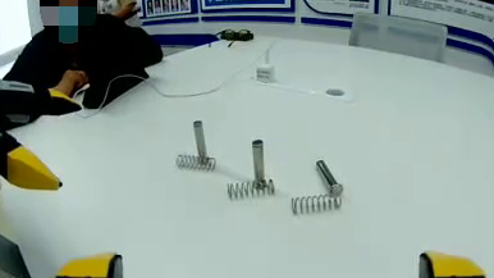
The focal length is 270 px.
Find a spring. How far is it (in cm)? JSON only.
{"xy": [311, 204], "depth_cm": 27.8}
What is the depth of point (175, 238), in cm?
23.5
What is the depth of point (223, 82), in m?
0.64
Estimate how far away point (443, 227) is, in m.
0.23
